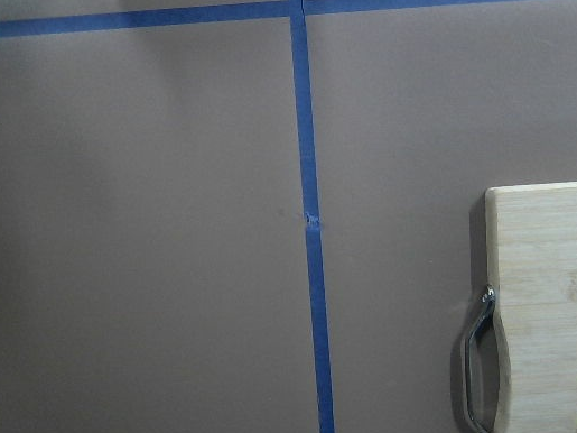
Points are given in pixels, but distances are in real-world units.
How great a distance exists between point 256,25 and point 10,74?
159 millimetres

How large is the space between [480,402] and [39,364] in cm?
29.3

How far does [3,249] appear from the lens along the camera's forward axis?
346mm

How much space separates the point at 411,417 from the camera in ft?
1.14

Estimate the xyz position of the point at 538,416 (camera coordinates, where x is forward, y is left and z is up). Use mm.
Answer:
(329, -160, -128)

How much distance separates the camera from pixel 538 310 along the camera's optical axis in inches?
12.69

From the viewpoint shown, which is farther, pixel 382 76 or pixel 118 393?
pixel 118 393

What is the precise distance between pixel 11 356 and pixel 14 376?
14mm

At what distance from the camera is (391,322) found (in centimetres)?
34.2

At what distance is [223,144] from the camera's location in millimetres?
335

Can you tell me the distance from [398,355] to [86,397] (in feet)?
0.68

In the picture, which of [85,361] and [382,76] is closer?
[382,76]

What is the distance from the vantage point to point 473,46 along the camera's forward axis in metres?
0.32

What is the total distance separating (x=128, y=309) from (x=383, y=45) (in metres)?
0.24

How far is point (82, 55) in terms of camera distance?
1.093ft

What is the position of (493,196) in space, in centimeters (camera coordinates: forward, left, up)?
(32.1, -12.8, 1.2)

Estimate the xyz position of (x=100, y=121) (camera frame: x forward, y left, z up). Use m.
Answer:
(0.336, 0.120, 0.061)

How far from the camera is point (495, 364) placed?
342 millimetres

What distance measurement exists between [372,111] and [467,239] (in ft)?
0.34

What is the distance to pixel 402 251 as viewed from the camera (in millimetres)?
338
